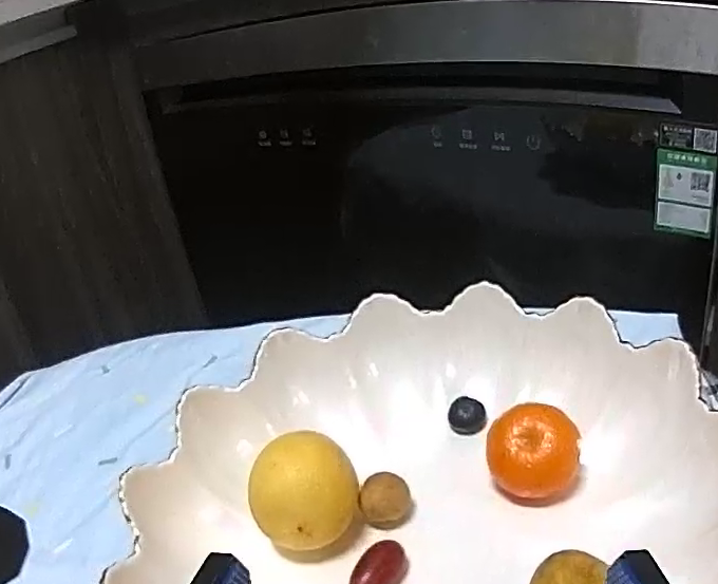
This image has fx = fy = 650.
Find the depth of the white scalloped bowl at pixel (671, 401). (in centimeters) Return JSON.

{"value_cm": 28.6}

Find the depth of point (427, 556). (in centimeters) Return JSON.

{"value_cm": 29.0}

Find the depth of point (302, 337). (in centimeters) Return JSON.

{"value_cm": 37.3}

